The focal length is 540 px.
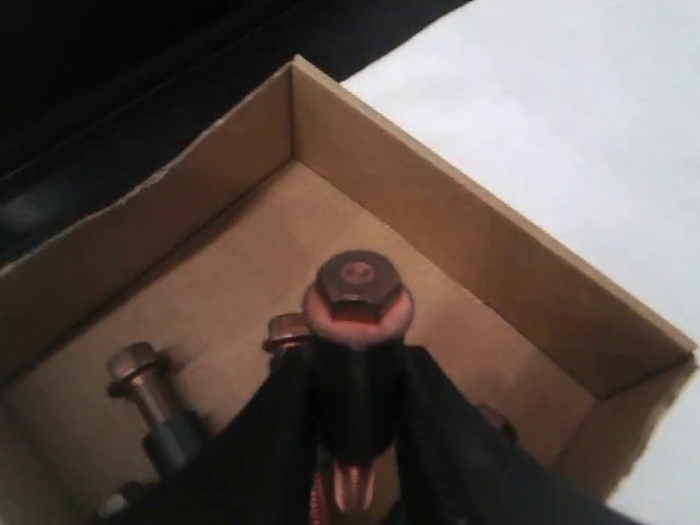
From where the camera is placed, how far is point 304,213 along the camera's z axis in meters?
0.202

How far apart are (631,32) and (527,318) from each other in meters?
0.171

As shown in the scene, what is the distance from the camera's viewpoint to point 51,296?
15.5cm

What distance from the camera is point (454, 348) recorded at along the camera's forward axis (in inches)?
7.22

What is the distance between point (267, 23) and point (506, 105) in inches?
4.79

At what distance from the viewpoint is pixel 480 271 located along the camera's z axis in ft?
0.590

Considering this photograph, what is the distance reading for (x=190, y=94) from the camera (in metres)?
0.238

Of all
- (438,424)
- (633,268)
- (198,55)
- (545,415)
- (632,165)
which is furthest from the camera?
(198,55)

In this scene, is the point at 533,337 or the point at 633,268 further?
the point at 633,268

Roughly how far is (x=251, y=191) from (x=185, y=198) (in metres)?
0.034

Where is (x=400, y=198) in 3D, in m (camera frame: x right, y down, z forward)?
(0.017, -0.014, 0.183)

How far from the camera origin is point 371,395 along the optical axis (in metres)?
0.093

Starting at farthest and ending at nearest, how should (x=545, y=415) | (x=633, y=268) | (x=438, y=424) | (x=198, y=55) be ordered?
1. (x=198, y=55)
2. (x=633, y=268)
3. (x=545, y=415)
4. (x=438, y=424)

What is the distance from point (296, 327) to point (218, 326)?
2.9 centimetres

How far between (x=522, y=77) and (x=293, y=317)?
155 mm

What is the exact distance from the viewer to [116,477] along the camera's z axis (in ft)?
0.518

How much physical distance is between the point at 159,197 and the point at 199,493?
113 millimetres

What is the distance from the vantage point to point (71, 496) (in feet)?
0.508

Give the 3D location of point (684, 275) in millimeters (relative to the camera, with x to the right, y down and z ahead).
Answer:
(125, 14, 205)

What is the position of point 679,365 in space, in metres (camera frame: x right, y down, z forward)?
(0.085, 0.033, 0.141)

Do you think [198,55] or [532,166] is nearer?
[532,166]

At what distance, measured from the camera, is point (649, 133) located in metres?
0.236
